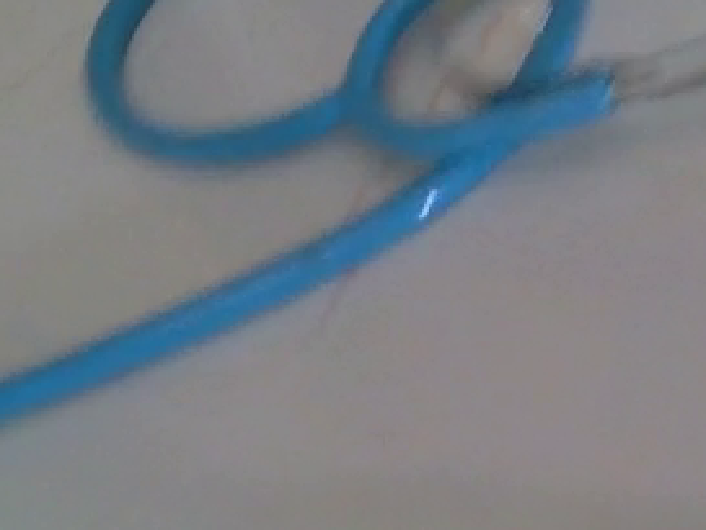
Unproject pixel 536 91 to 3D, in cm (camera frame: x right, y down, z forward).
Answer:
(3.9, -3.6, 21.4)

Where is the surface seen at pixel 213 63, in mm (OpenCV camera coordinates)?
(-36, -53, 290)

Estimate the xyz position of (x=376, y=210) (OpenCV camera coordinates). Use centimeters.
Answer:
(0.6, -1.1, 22.0)

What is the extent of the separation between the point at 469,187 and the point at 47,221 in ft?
0.382

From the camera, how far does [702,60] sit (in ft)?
0.702

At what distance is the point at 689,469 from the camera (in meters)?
0.163

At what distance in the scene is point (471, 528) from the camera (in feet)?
0.570

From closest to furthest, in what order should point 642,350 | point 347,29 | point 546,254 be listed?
point 642,350 → point 546,254 → point 347,29

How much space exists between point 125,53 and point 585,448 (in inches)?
7.64

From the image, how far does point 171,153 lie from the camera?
0.267m

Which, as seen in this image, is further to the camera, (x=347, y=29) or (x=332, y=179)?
(x=347, y=29)

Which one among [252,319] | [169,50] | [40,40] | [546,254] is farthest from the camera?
[40,40]

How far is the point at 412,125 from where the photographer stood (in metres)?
0.223

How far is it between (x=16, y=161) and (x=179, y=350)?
9.9 centimetres

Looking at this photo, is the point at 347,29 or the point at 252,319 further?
the point at 347,29

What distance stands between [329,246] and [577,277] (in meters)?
0.054

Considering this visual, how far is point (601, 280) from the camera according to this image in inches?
7.60

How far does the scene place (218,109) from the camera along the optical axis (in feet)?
0.908

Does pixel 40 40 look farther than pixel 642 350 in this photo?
Yes

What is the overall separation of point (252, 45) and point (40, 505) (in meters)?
0.133

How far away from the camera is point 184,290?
24.0cm

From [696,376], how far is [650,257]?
0.029 meters

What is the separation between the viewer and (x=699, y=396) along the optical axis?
170 mm
